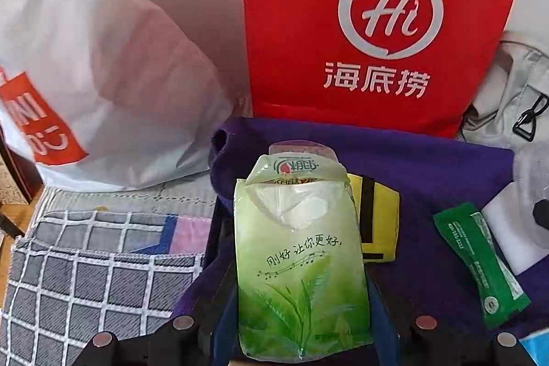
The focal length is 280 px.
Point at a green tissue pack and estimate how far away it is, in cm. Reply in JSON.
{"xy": [302, 301], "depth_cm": 9.8}
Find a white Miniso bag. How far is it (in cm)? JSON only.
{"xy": [112, 101], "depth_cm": 14.2}
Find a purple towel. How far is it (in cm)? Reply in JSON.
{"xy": [435, 174], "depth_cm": 27.9}
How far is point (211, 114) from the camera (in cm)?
24.2
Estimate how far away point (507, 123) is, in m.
0.267
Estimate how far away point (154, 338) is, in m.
0.066
